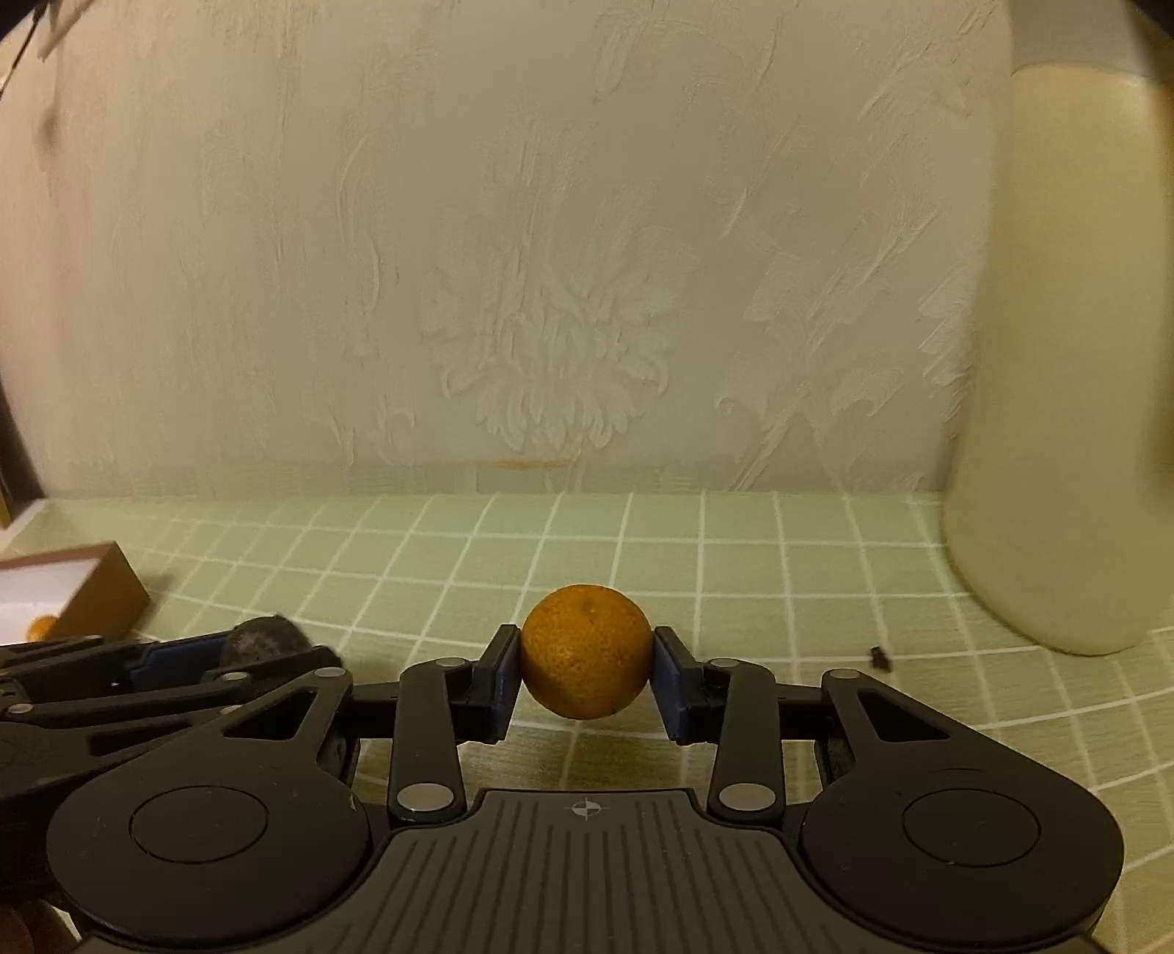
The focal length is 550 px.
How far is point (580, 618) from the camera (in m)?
0.132
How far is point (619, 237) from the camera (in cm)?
24.7
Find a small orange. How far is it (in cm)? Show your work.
Pixel: (585, 641)
Edge pixels: (586, 585), (586, 719)
Span in pixels = 719 - 585 = 134 px
Actual span ≈ 3.4 cm
Distance = focal length * actual span / span in pixels = 550 * 3.4 / 134 = 14.0 cm
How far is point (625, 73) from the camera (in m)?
0.197
